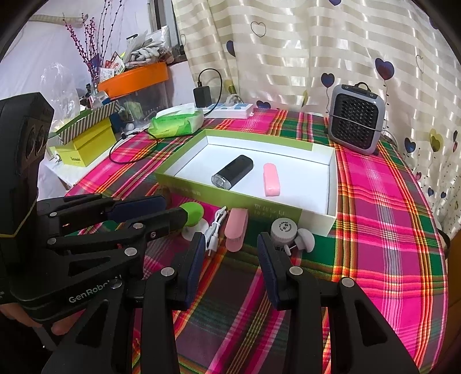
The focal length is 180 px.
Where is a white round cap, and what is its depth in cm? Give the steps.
Location: (284, 229)
Edges: (270, 231), (296, 233)
Size in the image = sqrt((296 - 270)**2 + (233 - 231)**2) = 26 px
Real size ~ 2.6 cm
Distance = focal length * real size / size in the image = 180 * 2.6 / 26 = 18.0 cm
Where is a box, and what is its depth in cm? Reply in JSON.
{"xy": [83, 150], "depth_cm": 37.0}
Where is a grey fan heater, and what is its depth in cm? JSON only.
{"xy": [356, 120], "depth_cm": 26.0}
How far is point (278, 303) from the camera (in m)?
0.065
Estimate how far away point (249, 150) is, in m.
0.317
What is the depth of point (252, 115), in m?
0.477
